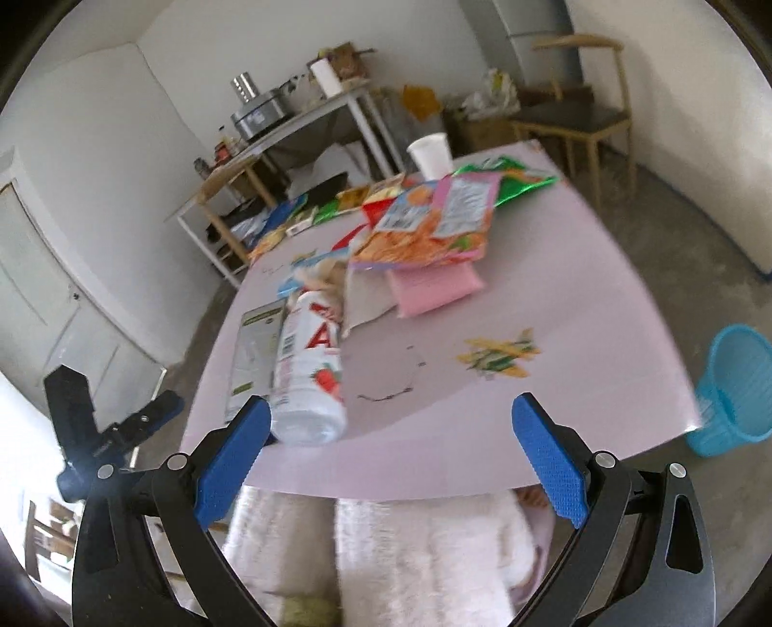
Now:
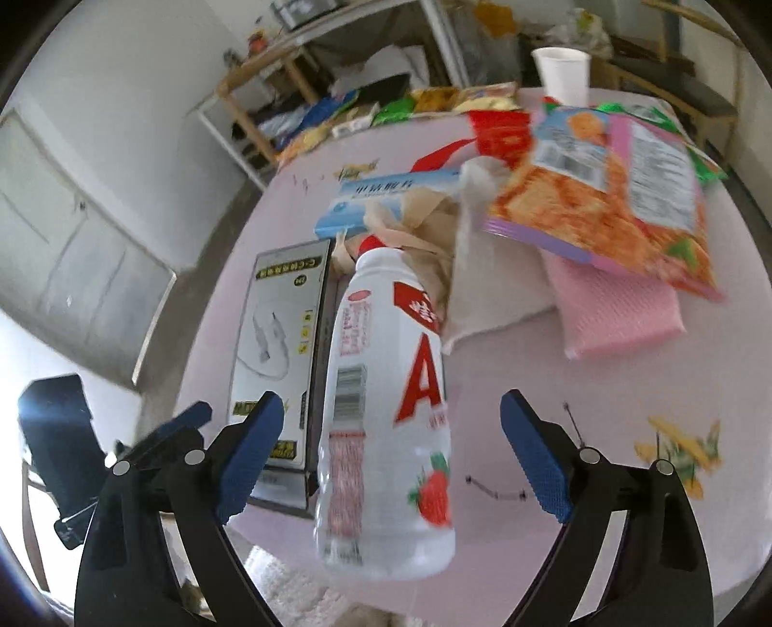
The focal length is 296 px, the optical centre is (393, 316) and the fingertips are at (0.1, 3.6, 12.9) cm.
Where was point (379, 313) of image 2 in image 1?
[302, 315]
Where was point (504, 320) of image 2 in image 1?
[374, 315]
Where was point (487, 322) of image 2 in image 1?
[365, 318]
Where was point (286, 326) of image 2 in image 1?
[262, 344]
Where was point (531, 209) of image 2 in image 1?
[371, 252]
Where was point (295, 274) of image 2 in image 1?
[266, 318]
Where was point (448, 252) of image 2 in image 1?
[342, 287]
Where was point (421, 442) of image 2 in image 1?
[318, 357]
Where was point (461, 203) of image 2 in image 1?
[348, 261]
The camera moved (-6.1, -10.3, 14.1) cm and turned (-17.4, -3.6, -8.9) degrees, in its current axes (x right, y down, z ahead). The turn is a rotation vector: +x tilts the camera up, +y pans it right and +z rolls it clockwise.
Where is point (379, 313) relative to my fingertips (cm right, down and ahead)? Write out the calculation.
Match in image 1: (302, 315)
Lens distortion: small
With the camera's turn undone = (302, 315) rotated by (17.4, 3.6, 8.9) degrees = (326, 210)
Shift in y = 210 - 313 = -103 px
Pixels from centre = 210 - 316 = -106 px
Depth = (focal length * move down - pixels from centre * move ahead) / shift = (296 * (-10.3) - (-106) * 14.1) / (-103) = (-3048.8 - (-1494.6)) / (-103) = -1554.2 / (-103) = 15.1 cm
Right of the camera = (x - centre x) * depth / focal length = (379 - 393) * 15.1 / 296 = -0.7 cm
Down from the camera = (y - centre y) * depth / focal length = (313 - 316) * 15.1 / 296 = -0.2 cm
From the fingertips = (right, down, depth) - fingertips = (-0.7, -0.2, 15.1) - (0.1, 3.6, 12.9) = (-0.8, -3.8, 2.2) cm
If I closed now, would that point be between the fingertips? no
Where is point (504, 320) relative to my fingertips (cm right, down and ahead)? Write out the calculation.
Match in image 1: (374, 315)
Lens distortion: too large to triangulate
Estimated depth ~ 17.0 cm
Right of the camera ~ 6.7 cm
Down from the camera ~ 0.3 cm
From the fingertips = (right, down, depth) - fingertips = (6.7, 0.3, 17.0) - (0.1, 3.6, 12.9) = (6.6, -3.3, 4.1) cm
If I closed now, would that point be between the fingertips? no
